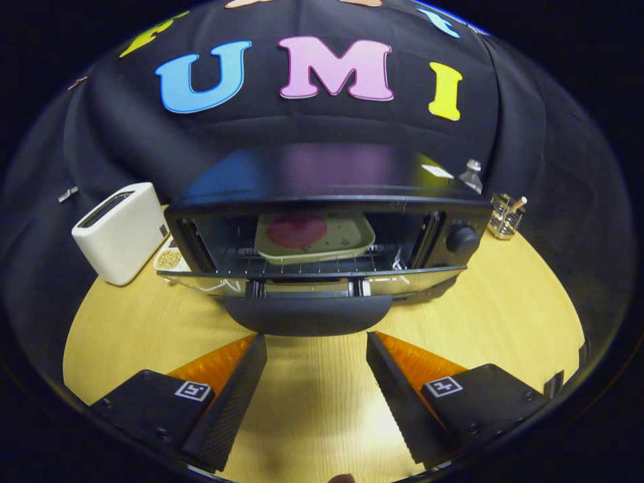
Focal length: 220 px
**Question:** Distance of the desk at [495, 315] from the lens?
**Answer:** 233 mm

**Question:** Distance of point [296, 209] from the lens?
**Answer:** 158 mm

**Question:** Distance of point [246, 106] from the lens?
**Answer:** 555 mm

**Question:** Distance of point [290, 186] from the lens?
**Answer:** 177 mm

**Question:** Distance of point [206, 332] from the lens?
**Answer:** 233 mm

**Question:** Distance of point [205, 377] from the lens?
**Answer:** 77 mm

